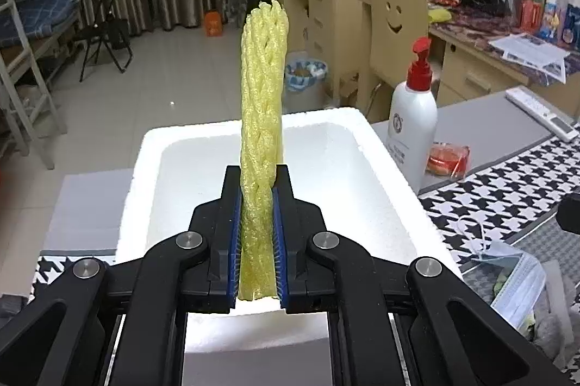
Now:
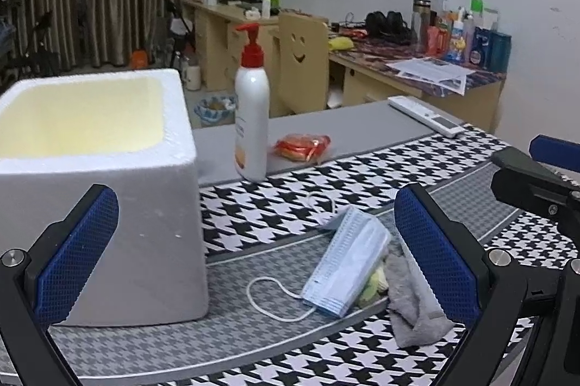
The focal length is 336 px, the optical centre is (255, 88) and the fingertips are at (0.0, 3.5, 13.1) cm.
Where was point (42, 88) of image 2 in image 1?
[186, 142]
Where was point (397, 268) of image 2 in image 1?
[542, 306]
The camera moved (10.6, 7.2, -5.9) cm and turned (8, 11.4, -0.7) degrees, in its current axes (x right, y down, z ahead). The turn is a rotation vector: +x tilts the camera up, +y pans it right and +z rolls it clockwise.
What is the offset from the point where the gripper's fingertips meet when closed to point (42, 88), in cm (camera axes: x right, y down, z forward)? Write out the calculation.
In image 1: (186, 142)
Lens distortion: significant, but it mostly cancels in the depth
With the camera's turn undone = (186, 142) rotated by (-8, -11.4, 0.7) degrees = (107, 196)
Shift in y = 196 - 88 = 108 px
Pixels from centre = 196 - 88 = 108 px
Depth = (focal length * move down - pixels from centre * move ahead) / shift = (336 * 7.2 - 108 * (-5.9)) / 108 = (2419.2 - (-637.2)) / 108 = 3056.4 / 108 = 28.3 cm
Right of the camera: about -21.1 cm
Down from the camera: about 0.0 cm
Offset = (right, down, depth) - fingertips = (-21.1, 0.0, 28.3) - (0.0, 3.5, 13.1) = (-21.1, -3.5, 15.2) cm
Is that point where the fingertips would close? no
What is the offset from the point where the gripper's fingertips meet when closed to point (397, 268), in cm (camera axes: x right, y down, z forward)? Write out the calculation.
In image 1: (542, 306)
Lens distortion: too large to triangulate
Depth: about 25.8 cm
Right of the camera: about 13.1 cm
Down from the camera: about 16.7 cm
Offset = (right, down, depth) - fingertips = (13.1, 16.7, 25.8) - (0.0, 3.5, 13.1) = (13.1, 13.2, 12.7) cm
Is that point where the fingertips would close? no
